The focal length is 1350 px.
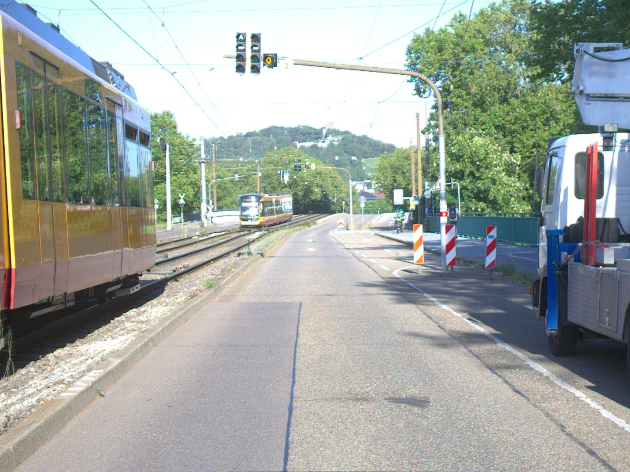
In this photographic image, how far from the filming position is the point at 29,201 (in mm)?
12893

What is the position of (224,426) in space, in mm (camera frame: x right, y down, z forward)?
(-648, 1359, 9659)

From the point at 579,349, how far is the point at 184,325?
5574mm

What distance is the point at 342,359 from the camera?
14141 mm

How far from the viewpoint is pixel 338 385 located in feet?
39.4

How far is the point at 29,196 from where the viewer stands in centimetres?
1288

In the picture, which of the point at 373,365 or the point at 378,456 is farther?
the point at 373,365

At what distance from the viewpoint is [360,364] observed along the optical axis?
1363cm

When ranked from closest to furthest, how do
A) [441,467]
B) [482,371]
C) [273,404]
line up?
[441,467]
[273,404]
[482,371]

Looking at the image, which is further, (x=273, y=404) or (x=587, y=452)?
(x=273, y=404)

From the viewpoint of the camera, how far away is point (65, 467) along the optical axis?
8.10 m

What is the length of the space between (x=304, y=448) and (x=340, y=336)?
804 cm

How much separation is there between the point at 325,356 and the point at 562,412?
4252 mm

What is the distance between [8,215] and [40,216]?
1.26 meters

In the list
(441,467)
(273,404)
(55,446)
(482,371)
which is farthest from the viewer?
(482,371)

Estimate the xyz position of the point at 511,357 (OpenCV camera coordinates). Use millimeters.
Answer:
(2106, 1295, 14433)

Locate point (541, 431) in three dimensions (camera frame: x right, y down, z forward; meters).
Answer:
(1.61, 1.38, 9.59)

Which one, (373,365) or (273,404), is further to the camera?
(373,365)

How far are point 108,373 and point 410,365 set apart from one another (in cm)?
334

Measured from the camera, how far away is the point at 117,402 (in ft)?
35.8

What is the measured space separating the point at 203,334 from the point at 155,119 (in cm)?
709

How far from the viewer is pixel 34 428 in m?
8.75

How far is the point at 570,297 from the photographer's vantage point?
46.3 feet
